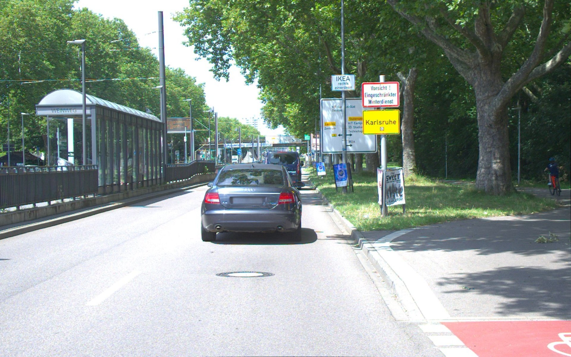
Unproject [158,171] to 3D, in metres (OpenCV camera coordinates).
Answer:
(-5.21, -0.14, 42.35)

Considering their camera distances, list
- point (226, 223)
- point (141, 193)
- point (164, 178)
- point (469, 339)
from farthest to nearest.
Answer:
1. point (164, 178)
2. point (141, 193)
3. point (226, 223)
4. point (469, 339)

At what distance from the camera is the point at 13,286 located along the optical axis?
1209 cm

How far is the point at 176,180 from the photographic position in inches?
1870

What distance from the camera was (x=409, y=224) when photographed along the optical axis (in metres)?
21.2

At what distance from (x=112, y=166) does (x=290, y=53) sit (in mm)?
47013

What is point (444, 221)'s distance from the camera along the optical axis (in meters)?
22.8

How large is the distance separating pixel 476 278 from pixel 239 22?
4748 centimetres

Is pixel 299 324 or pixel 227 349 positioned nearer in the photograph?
pixel 227 349

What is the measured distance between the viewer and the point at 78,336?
8791 millimetres

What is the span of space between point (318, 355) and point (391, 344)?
33.6 inches

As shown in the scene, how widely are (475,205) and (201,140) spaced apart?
35889mm

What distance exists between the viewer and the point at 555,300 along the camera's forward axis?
1101 cm

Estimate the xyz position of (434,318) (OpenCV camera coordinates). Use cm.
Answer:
(152, 143, 1023)

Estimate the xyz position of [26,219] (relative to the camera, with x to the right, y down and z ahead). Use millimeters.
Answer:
(-5425, 935, 21466)

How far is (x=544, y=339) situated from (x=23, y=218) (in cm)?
1462

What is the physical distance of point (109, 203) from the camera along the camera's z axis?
100 feet

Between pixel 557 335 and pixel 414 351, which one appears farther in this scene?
pixel 557 335

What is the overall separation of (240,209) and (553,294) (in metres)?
7.17

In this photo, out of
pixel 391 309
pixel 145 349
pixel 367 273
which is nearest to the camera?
pixel 145 349

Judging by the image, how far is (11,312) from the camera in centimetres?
1008

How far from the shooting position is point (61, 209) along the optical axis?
24664mm

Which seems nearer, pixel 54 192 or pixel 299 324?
pixel 299 324
